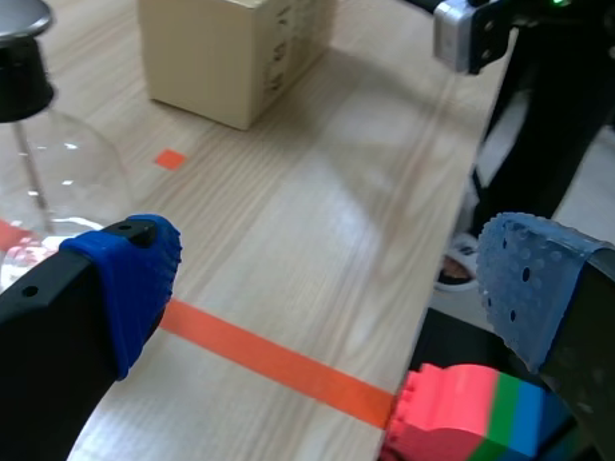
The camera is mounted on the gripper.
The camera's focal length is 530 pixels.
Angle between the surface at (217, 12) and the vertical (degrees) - 3°
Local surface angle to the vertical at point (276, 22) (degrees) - 2°
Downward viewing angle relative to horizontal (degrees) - 46°
